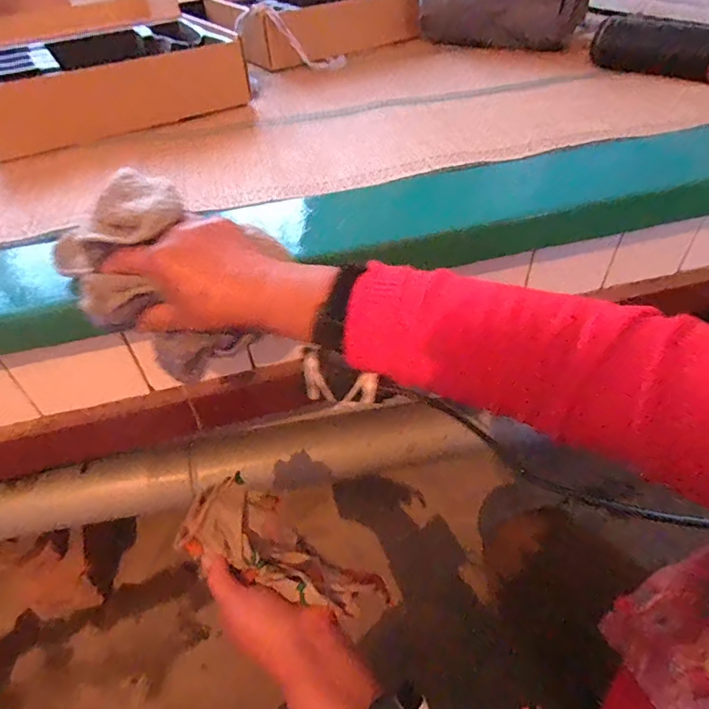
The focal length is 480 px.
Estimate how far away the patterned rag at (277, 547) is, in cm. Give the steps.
Edges: (203, 489), (391, 605)
Actual size ≈ 19.0 cm
Apparent size = √((391 - 203)² + (605 - 489)²) = 221 px
Distance from the camera = focal length × actual size / apparent size = 480 × 19.0 / 221 = 41.3 cm
